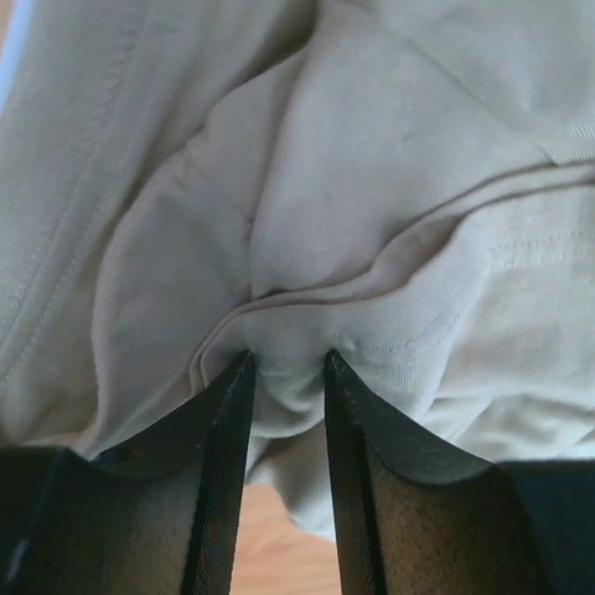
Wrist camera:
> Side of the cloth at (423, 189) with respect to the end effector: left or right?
right
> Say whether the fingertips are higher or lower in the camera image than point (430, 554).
higher
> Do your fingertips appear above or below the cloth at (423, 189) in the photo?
below
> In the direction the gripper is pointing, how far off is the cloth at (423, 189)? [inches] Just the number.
1.3
